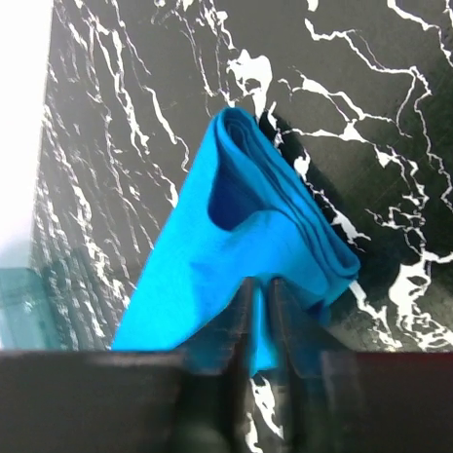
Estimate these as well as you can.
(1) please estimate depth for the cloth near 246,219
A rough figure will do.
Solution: 21 cm
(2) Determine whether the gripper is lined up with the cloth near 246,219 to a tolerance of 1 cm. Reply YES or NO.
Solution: NO
